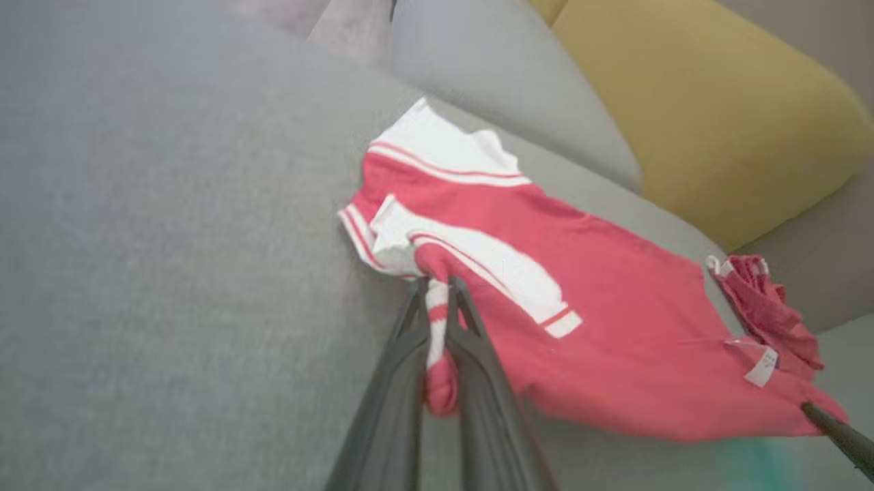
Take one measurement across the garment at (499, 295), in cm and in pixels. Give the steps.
True size ~ 30.4 cm
Edges: (351, 200), (719, 437)
Size in the image = sqrt((719 - 351)**2 + (437 - 200)**2) = 438 px
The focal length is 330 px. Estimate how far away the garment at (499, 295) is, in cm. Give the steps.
Distance from the camera = focal length * true size / size in the image = 330 * 30.4 / 438 = 22.9 cm
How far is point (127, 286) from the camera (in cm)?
14.5
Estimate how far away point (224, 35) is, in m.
0.282
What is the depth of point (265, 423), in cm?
14.3
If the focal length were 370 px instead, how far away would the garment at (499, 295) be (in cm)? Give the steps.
Distance from the camera = focal length * true size / size in the image = 370 * 30.4 / 438 = 25.7 cm
